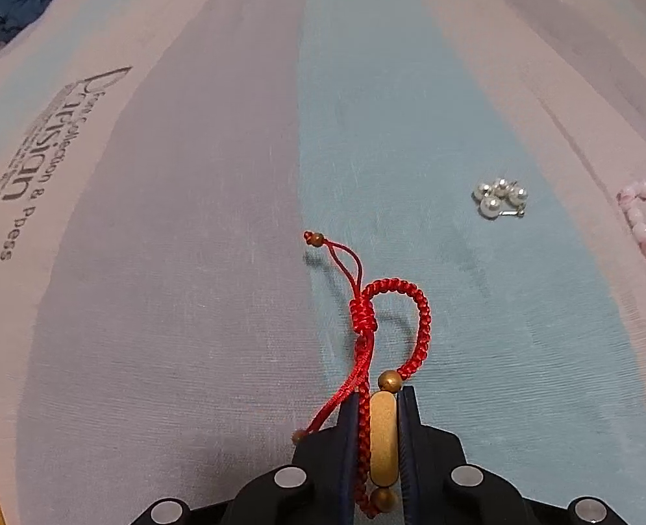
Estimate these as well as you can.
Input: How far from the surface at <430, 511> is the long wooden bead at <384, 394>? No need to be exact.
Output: 0.05 m.
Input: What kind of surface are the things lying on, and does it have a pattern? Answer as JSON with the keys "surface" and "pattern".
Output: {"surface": "fabric", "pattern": "stripes"}
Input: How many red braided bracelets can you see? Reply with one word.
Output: One
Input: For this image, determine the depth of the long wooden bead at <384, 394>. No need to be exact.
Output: 0.11 m.
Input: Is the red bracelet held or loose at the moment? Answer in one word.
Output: Held
